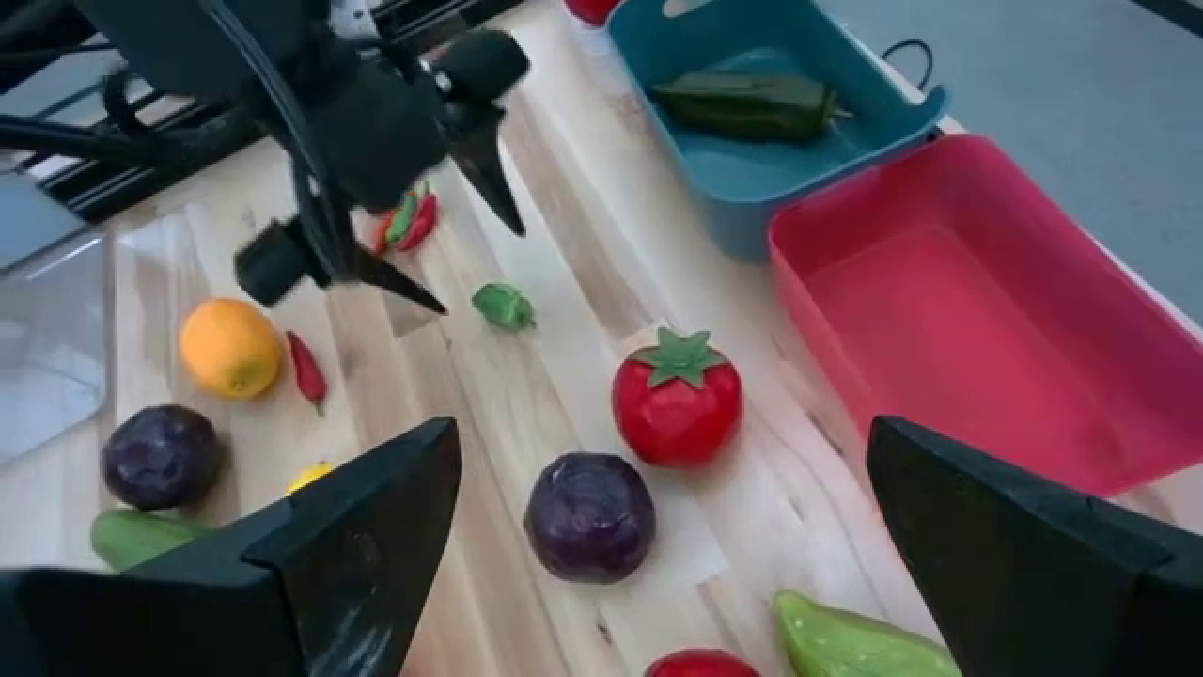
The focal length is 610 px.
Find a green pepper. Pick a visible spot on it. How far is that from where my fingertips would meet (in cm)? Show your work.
Where the fingertips would meet: pixel (670, 446), depth ~ 10.9 cm
Green pepper: pixel (749, 100), depth ~ 41.2 cm
Forward = object depth - fingertip depth = 41.2 - 10.9 = 30.3 cm
Right of the fingertips ~ 8.3 cm
Down from the fingertips ~ -18.1 cm
Total distance = sqrt(forward**2 + right**2 + down**2) = sqrt(30.3**2 + 8.3**2 + (-18.1)**2) = 36.3 cm
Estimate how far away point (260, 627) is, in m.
0.056
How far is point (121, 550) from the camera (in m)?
0.357
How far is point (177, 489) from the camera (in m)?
0.375
